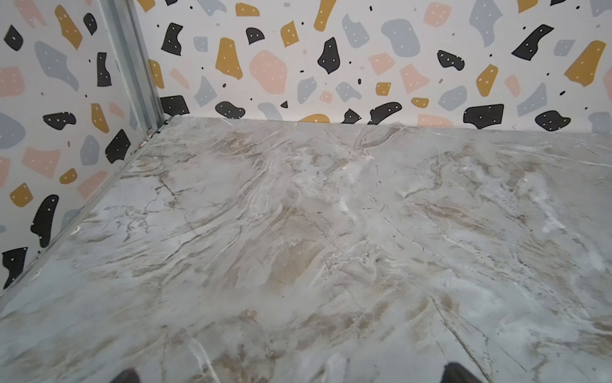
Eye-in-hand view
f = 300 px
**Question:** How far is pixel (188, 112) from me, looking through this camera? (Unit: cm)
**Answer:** The camera is 50.6 centimetres from pixel (188, 112).

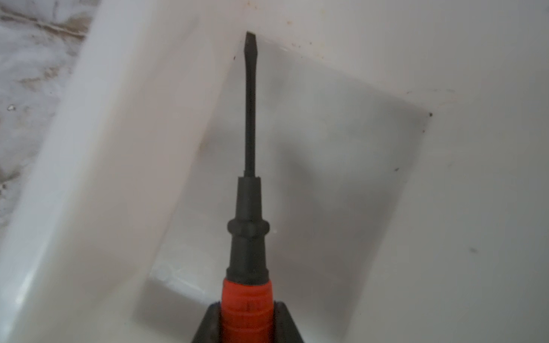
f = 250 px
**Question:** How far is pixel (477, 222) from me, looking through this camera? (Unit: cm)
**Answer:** The camera is 13.5 centimetres from pixel (477, 222).

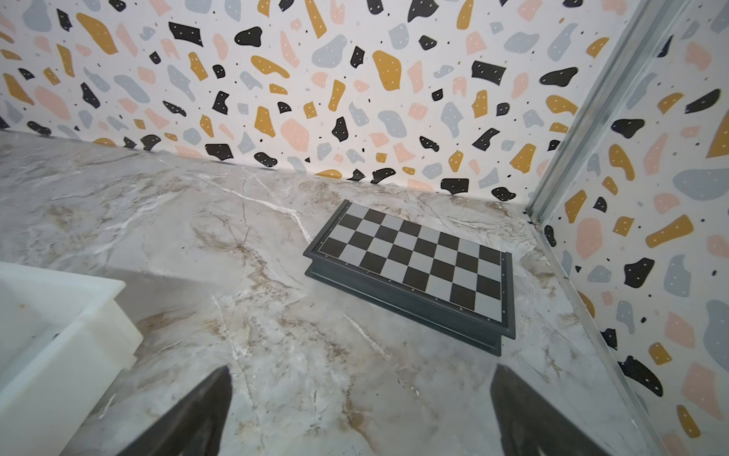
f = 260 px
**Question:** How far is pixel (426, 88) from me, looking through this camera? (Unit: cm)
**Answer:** The camera is 44.7 centimetres from pixel (426, 88).

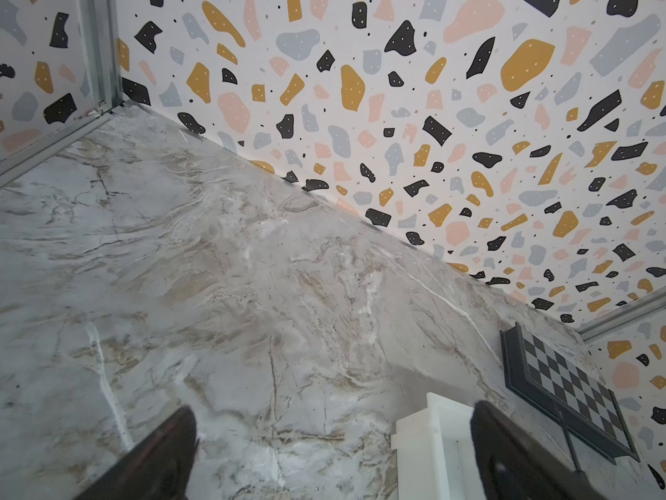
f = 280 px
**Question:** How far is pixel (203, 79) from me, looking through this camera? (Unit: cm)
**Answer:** The camera is 46.3 centimetres from pixel (203, 79).

